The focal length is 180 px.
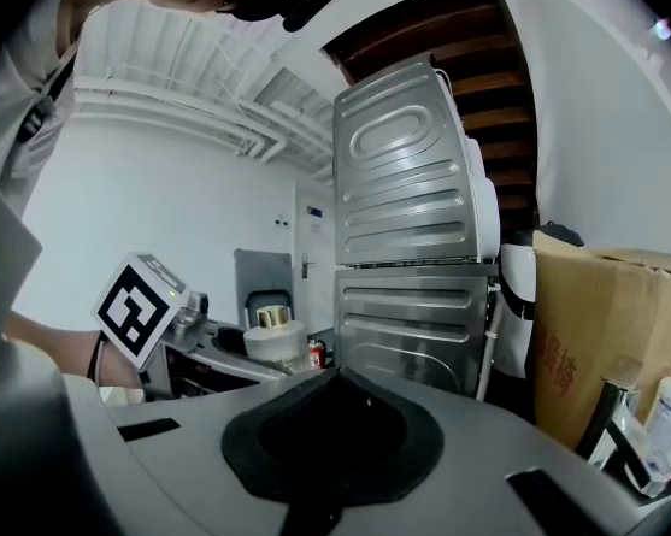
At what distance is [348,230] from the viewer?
0.641 metres

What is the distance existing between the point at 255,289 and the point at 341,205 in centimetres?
134.9

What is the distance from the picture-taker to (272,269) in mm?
1828

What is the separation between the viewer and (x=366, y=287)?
1.951ft

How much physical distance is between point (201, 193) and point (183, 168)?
31.2cm

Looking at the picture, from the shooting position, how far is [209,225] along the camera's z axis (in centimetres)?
150.9

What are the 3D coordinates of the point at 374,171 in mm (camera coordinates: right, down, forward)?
(130, -330, 579)

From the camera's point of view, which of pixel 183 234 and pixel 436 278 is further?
pixel 183 234

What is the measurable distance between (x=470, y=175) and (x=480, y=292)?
0.314 metres

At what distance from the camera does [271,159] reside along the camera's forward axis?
205.3cm

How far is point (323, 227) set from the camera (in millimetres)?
2702

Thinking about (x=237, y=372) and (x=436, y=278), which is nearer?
(x=237, y=372)

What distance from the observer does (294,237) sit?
227.6 centimetres

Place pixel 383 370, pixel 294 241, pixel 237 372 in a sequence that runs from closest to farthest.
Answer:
pixel 237 372 < pixel 383 370 < pixel 294 241

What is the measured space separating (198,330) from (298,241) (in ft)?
7.397

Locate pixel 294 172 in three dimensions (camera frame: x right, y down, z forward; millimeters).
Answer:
(-555, -1305, 2319)

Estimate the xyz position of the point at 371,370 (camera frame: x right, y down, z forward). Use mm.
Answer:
(126, 353, 566)

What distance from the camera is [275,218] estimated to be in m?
2.079

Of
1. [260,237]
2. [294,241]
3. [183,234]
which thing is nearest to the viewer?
[183,234]

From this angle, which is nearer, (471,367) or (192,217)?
(471,367)

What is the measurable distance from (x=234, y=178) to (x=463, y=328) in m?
2.221

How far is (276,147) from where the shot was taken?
5.664 feet

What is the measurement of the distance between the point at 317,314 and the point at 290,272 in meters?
0.828
